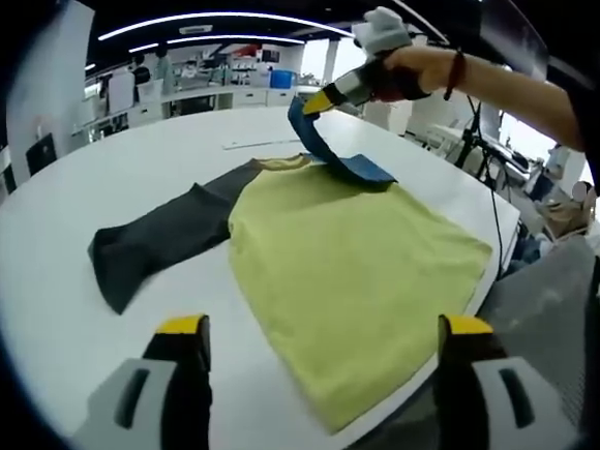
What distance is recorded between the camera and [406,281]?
0.753ft

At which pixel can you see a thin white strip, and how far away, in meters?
(256, 144), 0.544 meters

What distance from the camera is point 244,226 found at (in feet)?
0.90

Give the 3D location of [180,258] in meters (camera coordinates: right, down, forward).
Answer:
(-0.142, 0.038, 0.229)

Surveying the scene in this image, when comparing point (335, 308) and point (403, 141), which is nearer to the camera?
point (335, 308)

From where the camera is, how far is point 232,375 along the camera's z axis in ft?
0.47

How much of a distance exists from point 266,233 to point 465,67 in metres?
0.32

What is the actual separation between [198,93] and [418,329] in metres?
2.67

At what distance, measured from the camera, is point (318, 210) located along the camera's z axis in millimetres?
323

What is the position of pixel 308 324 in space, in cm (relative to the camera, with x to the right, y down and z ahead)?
(0.7, 9.1, 18.5)

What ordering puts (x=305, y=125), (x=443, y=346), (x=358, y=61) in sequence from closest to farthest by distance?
(x=443, y=346) → (x=305, y=125) → (x=358, y=61)

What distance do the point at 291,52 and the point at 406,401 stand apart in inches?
309.62

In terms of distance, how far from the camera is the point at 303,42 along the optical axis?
5293 mm

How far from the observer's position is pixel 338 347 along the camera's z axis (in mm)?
168

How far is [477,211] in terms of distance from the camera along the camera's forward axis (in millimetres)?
394

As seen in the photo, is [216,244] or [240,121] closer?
[216,244]

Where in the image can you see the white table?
[54, 325]

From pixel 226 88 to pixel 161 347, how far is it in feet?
9.54

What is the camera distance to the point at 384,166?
51.1 cm
